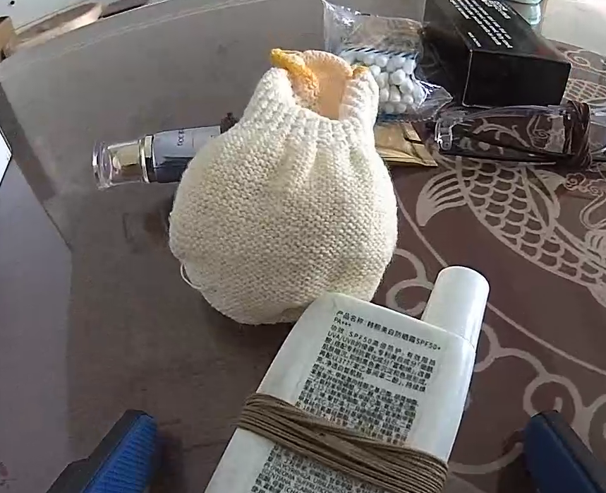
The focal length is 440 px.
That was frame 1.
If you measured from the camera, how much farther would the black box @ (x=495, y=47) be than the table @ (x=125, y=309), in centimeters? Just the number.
4.2
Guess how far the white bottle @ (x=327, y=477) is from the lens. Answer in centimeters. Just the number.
8.5
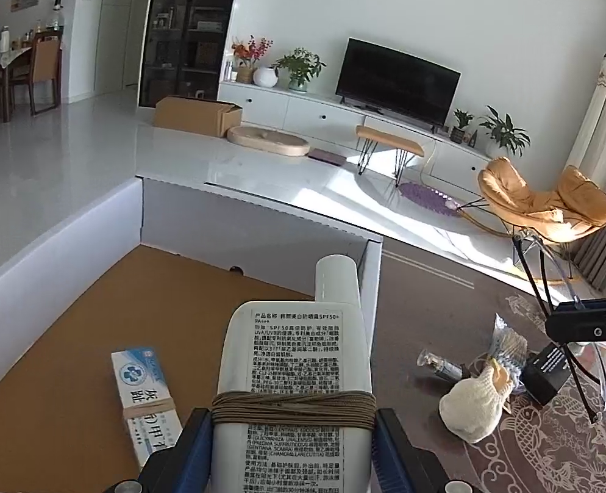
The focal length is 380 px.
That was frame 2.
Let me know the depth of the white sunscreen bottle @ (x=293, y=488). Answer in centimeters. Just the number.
8.7
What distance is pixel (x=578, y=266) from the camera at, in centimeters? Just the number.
239.4
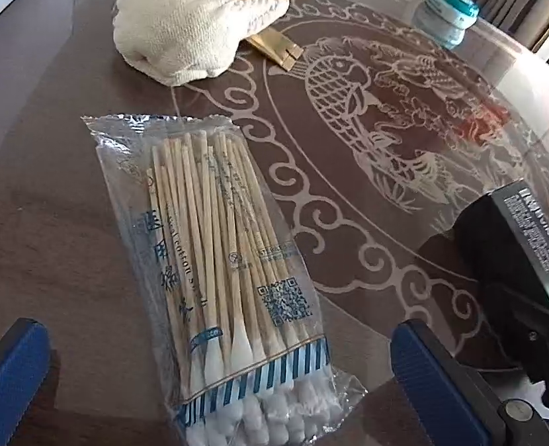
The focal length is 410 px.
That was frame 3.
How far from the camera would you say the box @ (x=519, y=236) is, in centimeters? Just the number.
18.1
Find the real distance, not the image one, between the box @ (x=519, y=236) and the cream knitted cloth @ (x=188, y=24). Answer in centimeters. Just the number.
19.3
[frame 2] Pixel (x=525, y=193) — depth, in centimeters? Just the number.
209.9
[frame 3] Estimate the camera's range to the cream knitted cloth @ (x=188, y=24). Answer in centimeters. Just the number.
17.3
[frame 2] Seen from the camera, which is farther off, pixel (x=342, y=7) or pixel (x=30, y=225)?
pixel (x=342, y=7)
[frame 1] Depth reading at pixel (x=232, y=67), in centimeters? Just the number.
25.2
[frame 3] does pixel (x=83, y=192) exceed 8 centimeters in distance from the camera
Yes
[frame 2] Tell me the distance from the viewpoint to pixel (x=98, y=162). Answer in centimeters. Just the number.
221.6
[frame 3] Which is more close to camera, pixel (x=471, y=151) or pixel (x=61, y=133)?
pixel (x=61, y=133)
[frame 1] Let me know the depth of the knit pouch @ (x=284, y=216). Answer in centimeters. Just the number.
11.0
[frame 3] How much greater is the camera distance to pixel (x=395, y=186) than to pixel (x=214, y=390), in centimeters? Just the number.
11.0
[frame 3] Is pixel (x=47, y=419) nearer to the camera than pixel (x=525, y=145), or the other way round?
pixel (x=47, y=419)
